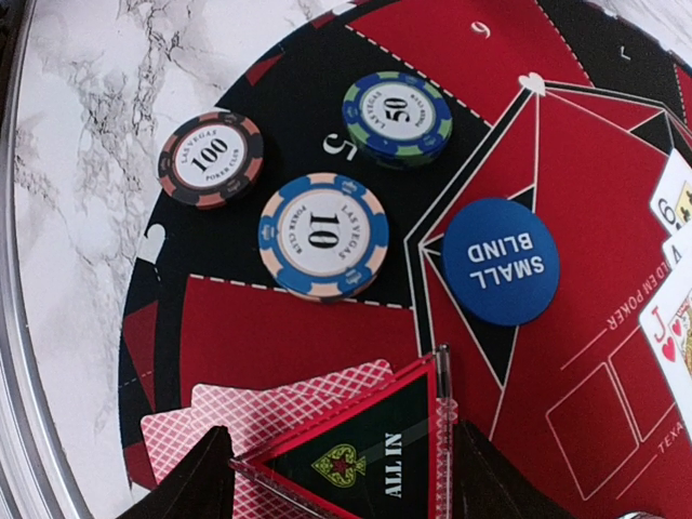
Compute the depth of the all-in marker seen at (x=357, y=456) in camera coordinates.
Roughly 4.0 inches.
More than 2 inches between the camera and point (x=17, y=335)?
yes
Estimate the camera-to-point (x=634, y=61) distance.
That's 6.9 inches.
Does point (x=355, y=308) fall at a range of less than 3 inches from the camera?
no
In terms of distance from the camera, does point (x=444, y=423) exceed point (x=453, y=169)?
no
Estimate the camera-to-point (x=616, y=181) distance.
I'd estimate 5.6 inches.
